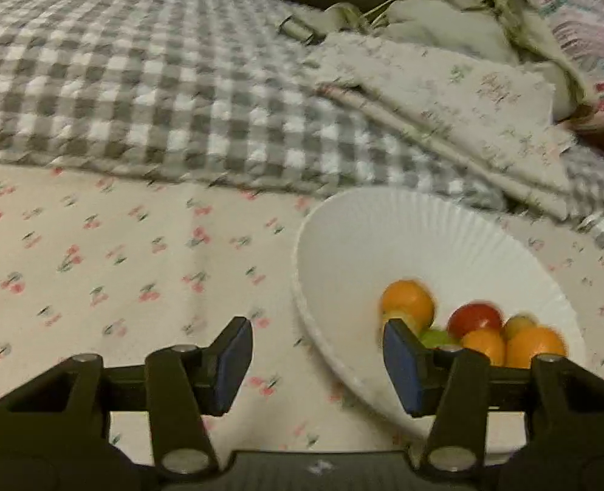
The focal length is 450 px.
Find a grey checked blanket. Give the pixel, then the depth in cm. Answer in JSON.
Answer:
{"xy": [82, 81], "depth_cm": 31.3}

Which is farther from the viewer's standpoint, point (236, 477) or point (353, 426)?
point (353, 426)

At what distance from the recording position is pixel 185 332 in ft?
0.808

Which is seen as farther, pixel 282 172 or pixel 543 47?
pixel 543 47

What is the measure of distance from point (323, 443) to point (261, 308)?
0.094 m

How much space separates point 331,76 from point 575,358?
316mm

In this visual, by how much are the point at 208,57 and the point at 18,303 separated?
277mm

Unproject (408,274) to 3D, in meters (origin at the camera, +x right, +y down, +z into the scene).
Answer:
(0.077, 0.022, 0.323)

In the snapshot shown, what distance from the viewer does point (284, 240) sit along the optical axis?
1.069 feet

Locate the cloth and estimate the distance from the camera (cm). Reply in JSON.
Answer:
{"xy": [21, 269], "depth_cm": 24.0}

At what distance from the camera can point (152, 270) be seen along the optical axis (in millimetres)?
272

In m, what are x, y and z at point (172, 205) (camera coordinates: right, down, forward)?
(-0.093, -0.028, 0.315)

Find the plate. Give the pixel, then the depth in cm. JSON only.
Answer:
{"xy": [422, 239], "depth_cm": 33.7}

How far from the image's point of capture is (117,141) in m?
0.314

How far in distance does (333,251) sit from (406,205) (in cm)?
8.8

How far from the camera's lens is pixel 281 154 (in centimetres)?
35.6

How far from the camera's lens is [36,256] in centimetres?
25.0

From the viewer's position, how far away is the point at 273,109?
1.220ft

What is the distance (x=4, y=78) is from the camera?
28.9 cm
